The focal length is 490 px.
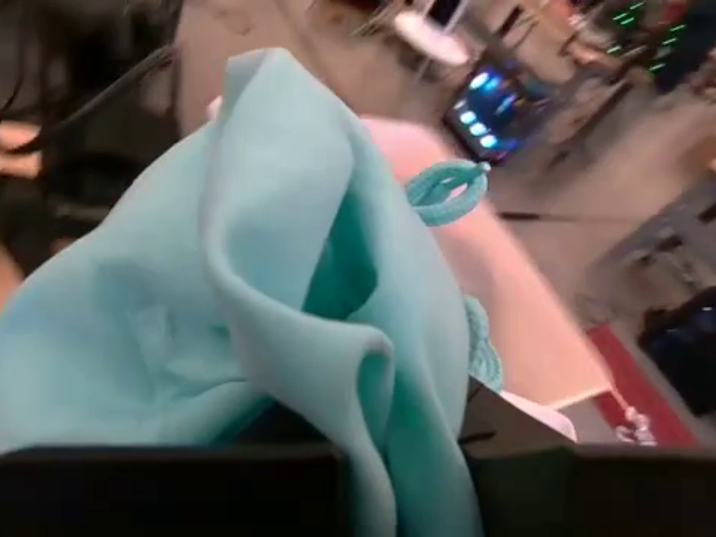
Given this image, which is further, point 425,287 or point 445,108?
point 445,108

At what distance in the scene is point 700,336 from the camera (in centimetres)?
265.4

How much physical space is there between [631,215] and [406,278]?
181.15 inches

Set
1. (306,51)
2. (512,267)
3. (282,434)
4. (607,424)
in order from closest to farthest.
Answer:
1. (282,434)
2. (512,267)
3. (607,424)
4. (306,51)

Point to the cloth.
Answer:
(279,312)

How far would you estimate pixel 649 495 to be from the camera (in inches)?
1.42

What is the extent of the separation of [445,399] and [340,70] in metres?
3.447

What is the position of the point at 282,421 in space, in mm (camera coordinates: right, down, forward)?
(-10, 20, 63)

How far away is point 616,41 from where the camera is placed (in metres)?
3.324

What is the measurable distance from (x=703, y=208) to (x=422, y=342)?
358.0 cm

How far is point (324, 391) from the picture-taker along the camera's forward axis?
0.064 metres

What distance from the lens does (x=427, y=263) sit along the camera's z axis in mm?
91

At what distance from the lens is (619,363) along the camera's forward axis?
101.73 inches

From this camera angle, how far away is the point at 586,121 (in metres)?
3.790

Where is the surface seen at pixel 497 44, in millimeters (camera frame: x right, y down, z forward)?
(985, -1599, 3506)

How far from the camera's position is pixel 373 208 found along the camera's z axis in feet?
0.285

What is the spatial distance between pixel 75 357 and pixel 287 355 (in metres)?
0.045

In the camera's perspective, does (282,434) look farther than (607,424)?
No
